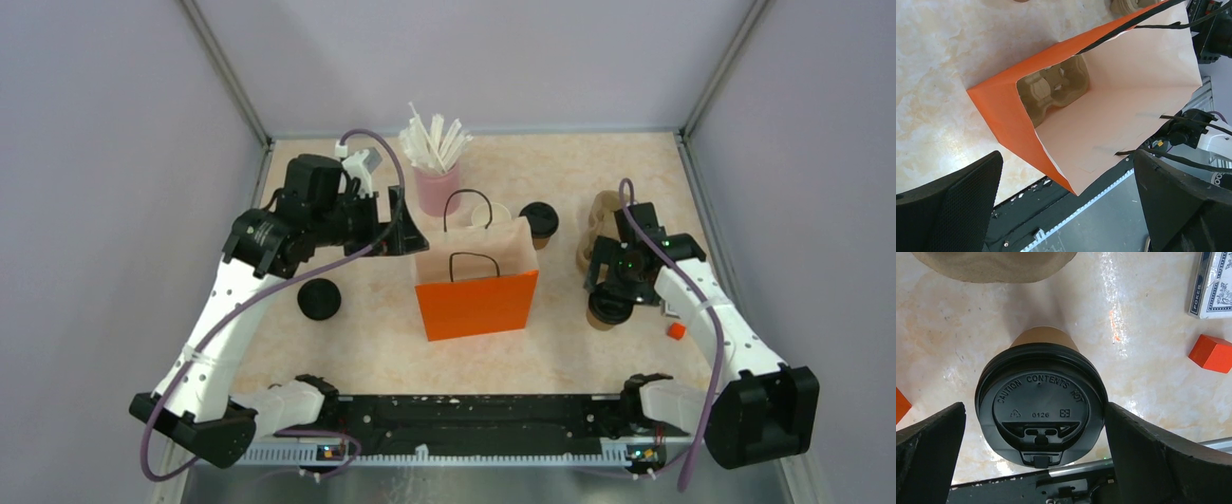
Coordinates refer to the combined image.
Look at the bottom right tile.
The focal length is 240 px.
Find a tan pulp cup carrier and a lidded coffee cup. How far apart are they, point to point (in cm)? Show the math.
Tan pulp cup carrier: at (995, 258), depth ≈ 13.3 cm
Lidded coffee cup: at (1040, 404), depth ≈ 14.0 cm
Gap across the image ≈ 8.6 cm
Depth gap = 14.0 - 13.3 = 0.7 cm
Straight-line distance = √(gap across the image² + depth gap²) = √(8.6² + 0.7²) = 8.6 cm
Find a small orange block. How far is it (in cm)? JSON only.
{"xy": [1215, 353], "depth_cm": 20.7}
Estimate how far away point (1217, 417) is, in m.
0.268
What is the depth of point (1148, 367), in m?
0.242
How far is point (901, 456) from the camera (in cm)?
7.7
